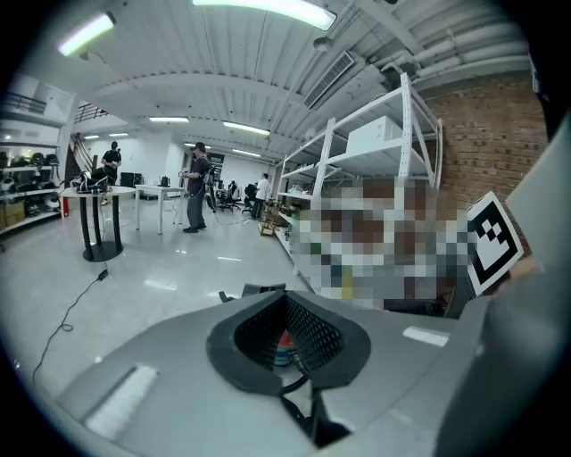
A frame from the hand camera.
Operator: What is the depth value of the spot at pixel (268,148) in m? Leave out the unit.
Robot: 4.85
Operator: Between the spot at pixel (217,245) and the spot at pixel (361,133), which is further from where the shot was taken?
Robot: spot at pixel (217,245)
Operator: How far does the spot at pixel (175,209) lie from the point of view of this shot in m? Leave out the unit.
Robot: 3.18
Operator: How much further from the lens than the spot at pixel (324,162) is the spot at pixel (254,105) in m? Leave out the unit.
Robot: 1.06
